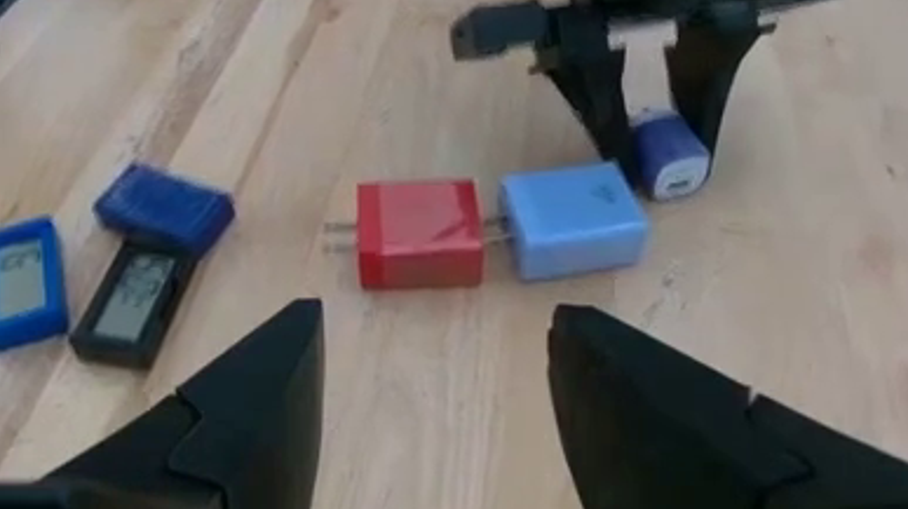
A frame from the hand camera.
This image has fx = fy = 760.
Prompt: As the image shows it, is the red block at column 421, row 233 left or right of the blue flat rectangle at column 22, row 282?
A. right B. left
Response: A

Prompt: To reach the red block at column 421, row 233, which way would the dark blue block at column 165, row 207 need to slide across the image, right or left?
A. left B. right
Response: B

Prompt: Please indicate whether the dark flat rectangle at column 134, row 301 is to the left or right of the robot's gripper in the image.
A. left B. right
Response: A

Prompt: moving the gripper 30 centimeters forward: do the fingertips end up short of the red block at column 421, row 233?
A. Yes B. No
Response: B

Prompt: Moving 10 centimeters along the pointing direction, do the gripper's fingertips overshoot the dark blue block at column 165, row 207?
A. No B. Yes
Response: A

